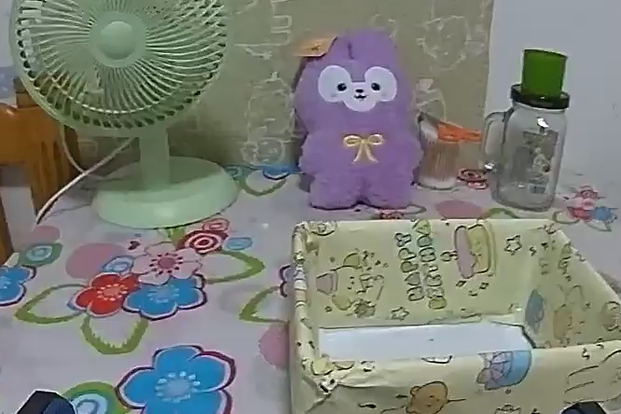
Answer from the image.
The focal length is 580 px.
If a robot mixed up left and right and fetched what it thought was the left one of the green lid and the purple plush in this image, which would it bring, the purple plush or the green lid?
the green lid
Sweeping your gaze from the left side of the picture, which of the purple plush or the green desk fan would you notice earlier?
the green desk fan
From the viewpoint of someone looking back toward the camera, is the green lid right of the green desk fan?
no
